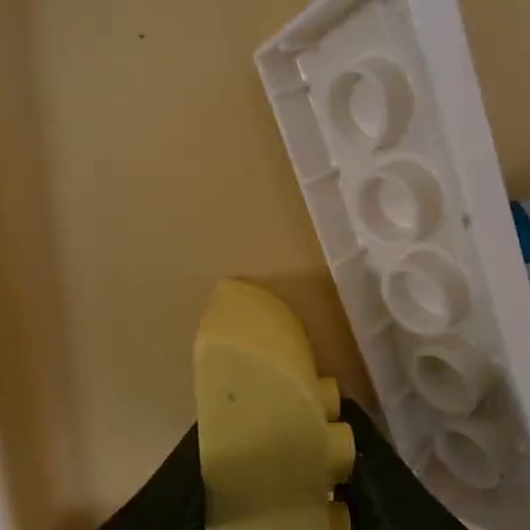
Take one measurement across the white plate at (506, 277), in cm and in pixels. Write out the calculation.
Actual size ≈ 3.0 cm
Edge pixels: (339, 294), (520, 248)
Size in pixels = sqrt((520 - 339)^2 + (294 - 248)^2) = 187 px
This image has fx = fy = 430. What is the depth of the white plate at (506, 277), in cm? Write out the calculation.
Distance = focal length * actual size / size in pixels = 430 * 3.0 / 187 = 6.9 cm
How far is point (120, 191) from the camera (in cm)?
8.9
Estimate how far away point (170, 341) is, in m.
0.097
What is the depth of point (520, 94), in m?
0.084
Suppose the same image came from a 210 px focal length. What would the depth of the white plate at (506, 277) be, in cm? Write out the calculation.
Distance = focal length * actual size / size in pixels = 210 * 3.0 / 187 = 3.4 cm
